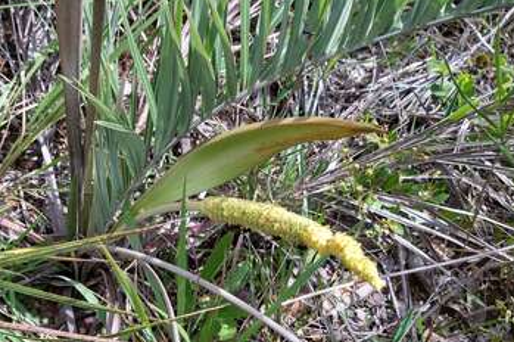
<question>Depth of point (420, 120) from the viewer?
A) 67.9 cm
B) 116.6 cm</question>
<answer>B)</answer>
<question>Depth of the yellow inflorescence at (292, 232) from the viewer?
A) 77.2 cm
B) 16.0 cm
C) 35.2 cm
D) 169.6 cm</question>
<answer>A)</answer>
<question>Depth of point (377, 307) from the viewer?
A) 107.0 cm
B) 53.8 cm</question>
<answer>A)</answer>
<question>Depth of point (373, 99) from the viewer?
A) 114.2 cm
B) 73.1 cm</question>
<answer>A)</answer>
<question>Depth of point (349, 71) from the viewer?
A) 119.3 cm
B) 66.6 cm</question>
<answer>A)</answer>
